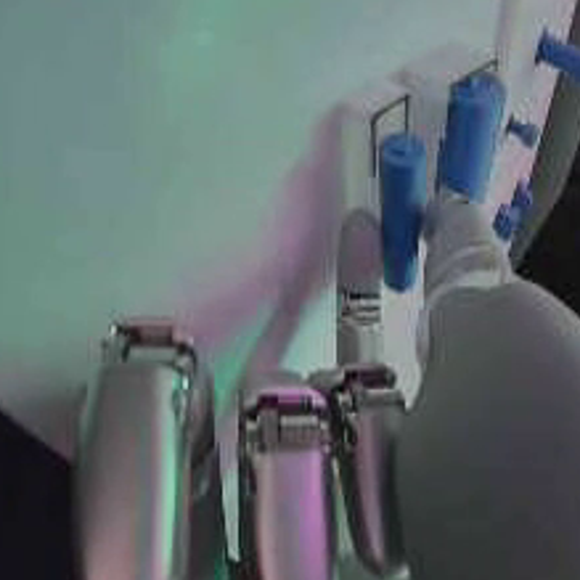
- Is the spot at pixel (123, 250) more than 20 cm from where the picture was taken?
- no
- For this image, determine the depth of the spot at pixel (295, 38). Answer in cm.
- 8.7 cm, roughly.
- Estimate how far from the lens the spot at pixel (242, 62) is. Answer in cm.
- Depth: 8.3 cm.
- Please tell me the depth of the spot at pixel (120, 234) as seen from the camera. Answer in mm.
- 82 mm.
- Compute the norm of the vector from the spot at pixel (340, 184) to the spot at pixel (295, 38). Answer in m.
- roughly 0.047 m
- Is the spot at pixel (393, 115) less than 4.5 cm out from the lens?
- no
